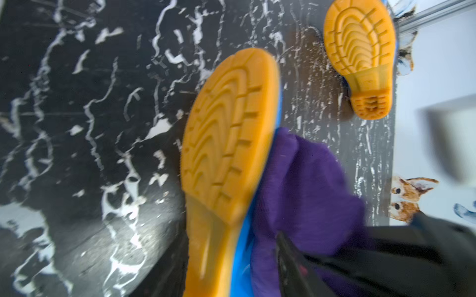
Prompt: What vertical jog, in the gripper's frame, puts the fingertips in line with the sole located at (359, 30)? Answer in cm. Round it. Format: JSON Count up as positive.
Response: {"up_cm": 12}

Prompt: Which way must you shift to be aligned with the sole located at (359, 30): left or right? Format: JSON
Response: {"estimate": "right"}

Prompt: Is the gripper going to be short of the sole located at (359, 30) even after moving 20 centimeters in the direction it points? Format: JSON
Response: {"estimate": true}

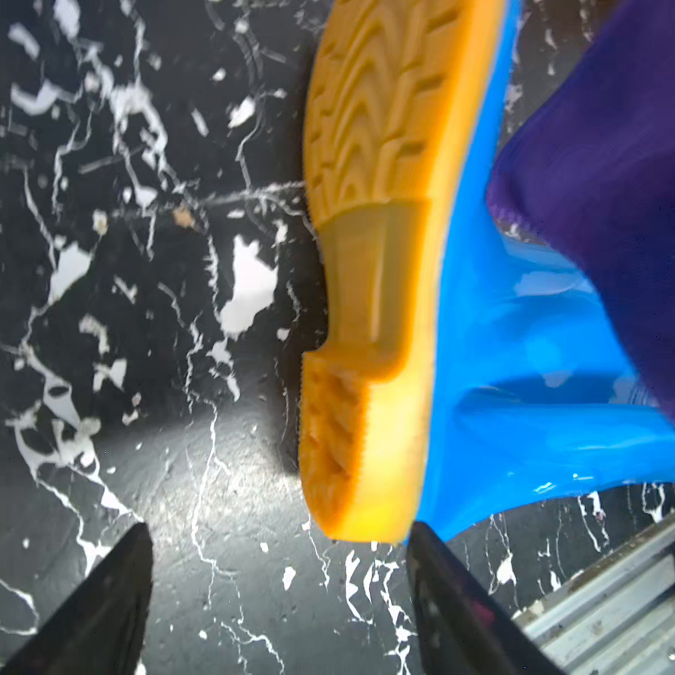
Prompt: What vertical jog, in the gripper's frame, puts the fingertips in line with the sole? Answer in cm. Round it. Format: JSON Count up as positive.
Response: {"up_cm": 11}

Prompt: Which way must you shift to be aligned with the sole: left or right? Format: JSON
Response: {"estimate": "right"}

Prompt: Is the gripper going to be short of the sole even after moving 4 centimeters in the direction it points? Format: JSON
Response: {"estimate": true}

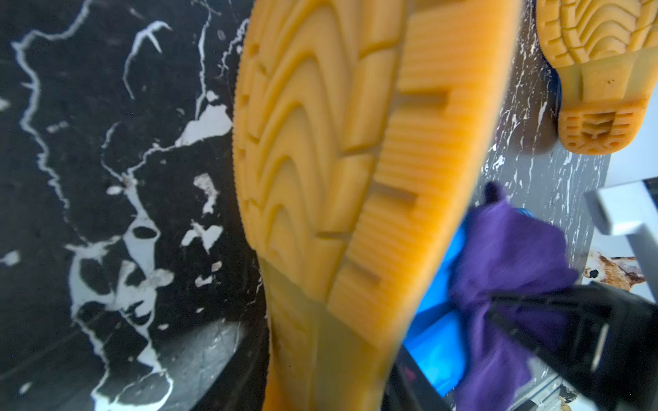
Prompt: What vertical jog, in the gripper's frame, puts the fingertips in line with the sole located at (572, 23)? Answer in cm. Round it. Format: JSON Use signs: + is up.
Response: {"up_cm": 13}

Prompt: Which way must you shift to be aligned with the sole located at (572, 23): left or right? Format: JSON
Response: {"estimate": "right"}

Prompt: Is the gripper going to be short of the sole located at (572, 23) even after moving 40 centimeters in the direction it points? Format: JSON
Response: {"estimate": false}

